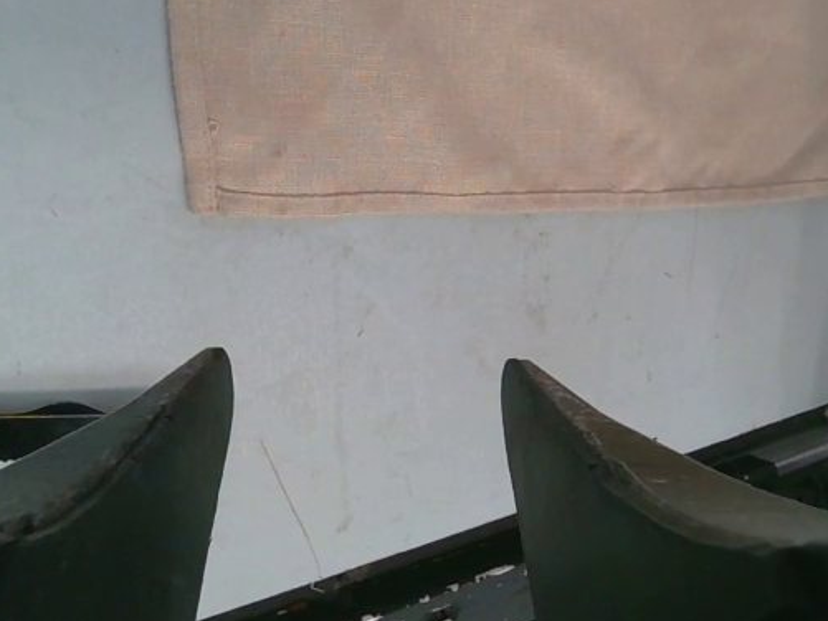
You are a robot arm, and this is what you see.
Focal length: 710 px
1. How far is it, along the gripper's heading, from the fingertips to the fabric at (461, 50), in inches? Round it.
8 in
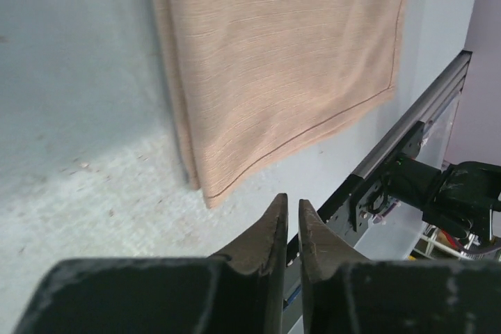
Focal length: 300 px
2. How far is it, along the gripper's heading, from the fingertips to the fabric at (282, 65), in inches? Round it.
4 in
